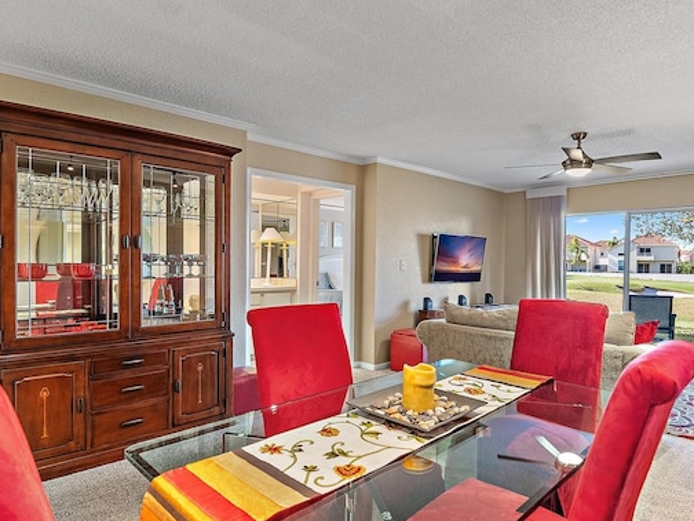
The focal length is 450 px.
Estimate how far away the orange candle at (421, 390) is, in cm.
168.3
